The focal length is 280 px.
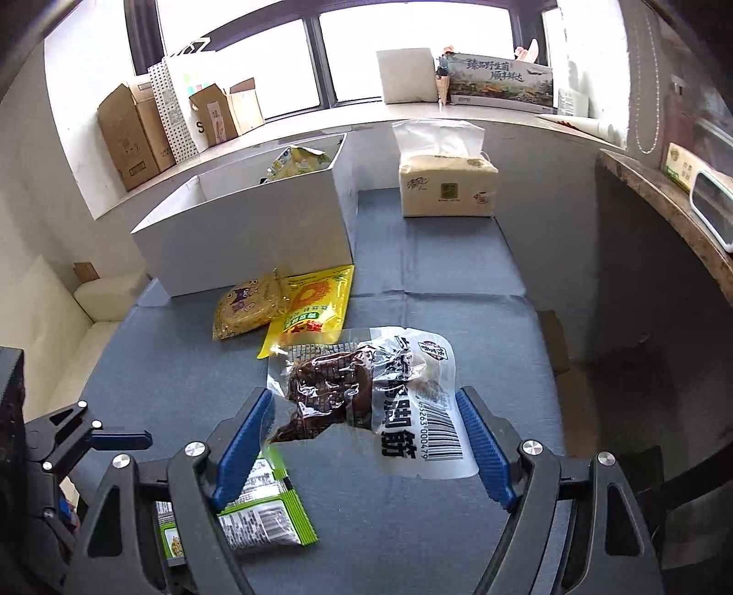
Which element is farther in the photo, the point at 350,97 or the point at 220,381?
the point at 350,97

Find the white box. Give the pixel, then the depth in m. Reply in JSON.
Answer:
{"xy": [257, 234], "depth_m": 0.284}

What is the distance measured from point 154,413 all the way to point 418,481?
25.9cm

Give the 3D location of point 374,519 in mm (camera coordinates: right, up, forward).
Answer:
(8, -130, 146)

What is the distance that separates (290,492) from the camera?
15.7cm

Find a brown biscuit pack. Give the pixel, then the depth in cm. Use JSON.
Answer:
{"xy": [248, 309], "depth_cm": 27.2}

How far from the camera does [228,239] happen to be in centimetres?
28.6

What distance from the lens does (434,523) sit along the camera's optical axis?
0.453 feet

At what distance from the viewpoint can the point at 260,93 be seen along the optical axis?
77.0cm

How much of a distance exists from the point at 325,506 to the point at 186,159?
100.8 cm

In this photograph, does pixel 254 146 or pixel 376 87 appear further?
pixel 376 87

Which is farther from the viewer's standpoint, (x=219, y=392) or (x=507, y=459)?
(x=219, y=392)

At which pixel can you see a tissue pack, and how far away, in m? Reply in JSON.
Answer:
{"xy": [447, 188], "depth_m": 0.338}

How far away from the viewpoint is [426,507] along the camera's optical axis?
0.15m

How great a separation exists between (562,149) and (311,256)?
48.5 cm

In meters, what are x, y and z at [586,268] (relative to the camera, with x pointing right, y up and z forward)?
(0.538, 0.116, 0.508)

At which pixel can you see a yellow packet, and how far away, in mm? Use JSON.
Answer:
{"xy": [316, 307], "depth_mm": 254}

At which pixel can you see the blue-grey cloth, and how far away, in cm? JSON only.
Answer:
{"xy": [458, 284], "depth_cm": 27.6}

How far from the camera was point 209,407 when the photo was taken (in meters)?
0.22

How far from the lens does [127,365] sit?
0.27 m

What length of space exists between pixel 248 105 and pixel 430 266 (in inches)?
35.78

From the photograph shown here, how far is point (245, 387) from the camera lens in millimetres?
231
